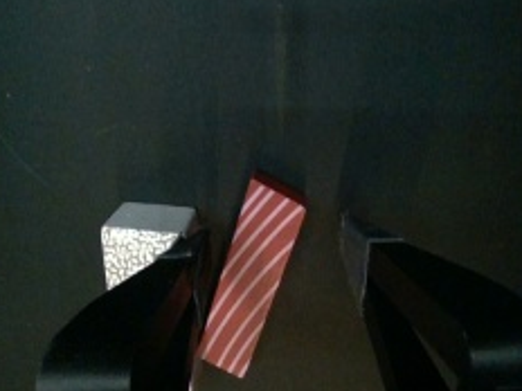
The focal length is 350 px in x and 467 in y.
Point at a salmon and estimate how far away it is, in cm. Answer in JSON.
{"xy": [253, 275], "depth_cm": 14.1}
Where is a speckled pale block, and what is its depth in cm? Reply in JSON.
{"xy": [147, 248], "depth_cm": 13.5}
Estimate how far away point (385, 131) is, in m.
0.137
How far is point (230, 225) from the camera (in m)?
0.157
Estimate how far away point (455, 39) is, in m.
0.125
